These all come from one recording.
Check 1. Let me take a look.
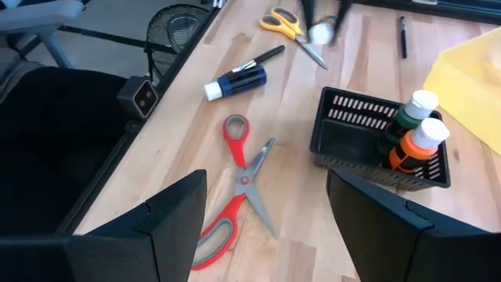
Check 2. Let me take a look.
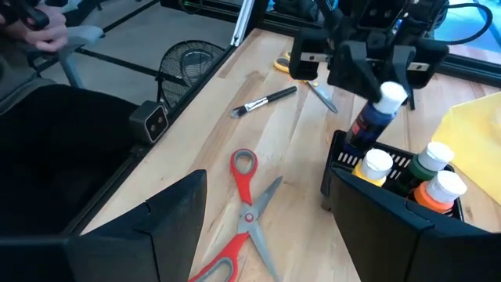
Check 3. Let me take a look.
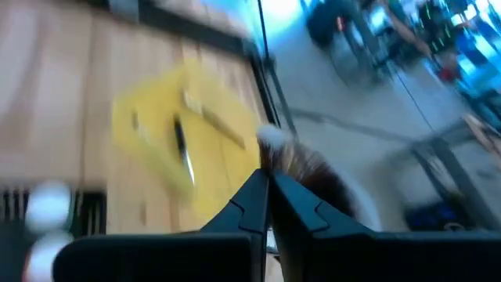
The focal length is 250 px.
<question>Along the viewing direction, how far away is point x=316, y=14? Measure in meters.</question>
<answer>3.241 m.</answer>
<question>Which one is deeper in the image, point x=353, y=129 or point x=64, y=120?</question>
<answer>Point x=353, y=129.</answer>
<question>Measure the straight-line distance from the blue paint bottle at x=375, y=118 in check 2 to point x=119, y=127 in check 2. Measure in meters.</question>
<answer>0.563 m.</answer>
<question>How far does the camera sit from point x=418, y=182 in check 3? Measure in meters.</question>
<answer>2.708 m.</answer>
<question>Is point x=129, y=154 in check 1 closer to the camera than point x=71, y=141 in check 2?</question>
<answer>Yes.</answer>
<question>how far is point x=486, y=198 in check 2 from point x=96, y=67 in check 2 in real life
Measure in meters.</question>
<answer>2.235 m.</answer>
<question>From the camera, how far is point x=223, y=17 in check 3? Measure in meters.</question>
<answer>0.687 m.</answer>
